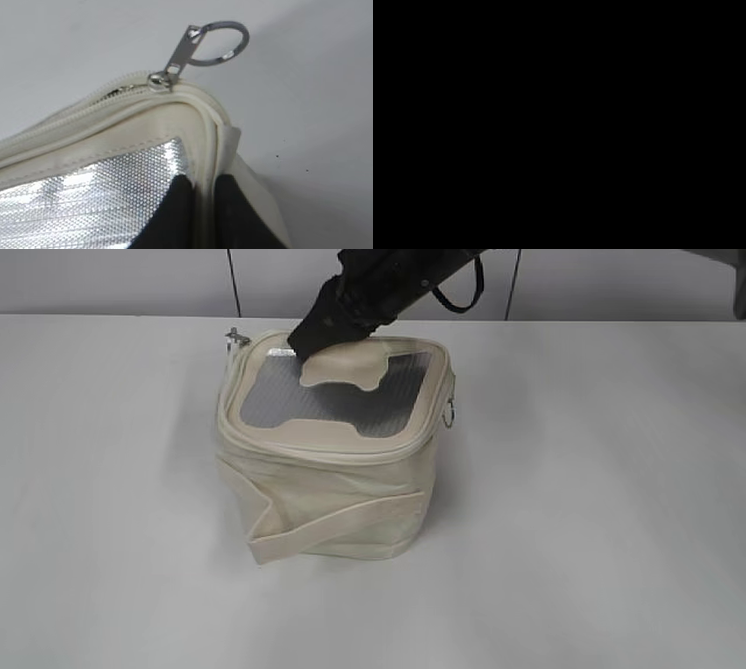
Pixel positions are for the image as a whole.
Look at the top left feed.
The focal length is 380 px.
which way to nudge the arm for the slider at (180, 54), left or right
left
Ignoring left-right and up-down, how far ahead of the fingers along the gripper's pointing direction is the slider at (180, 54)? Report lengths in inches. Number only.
7.4
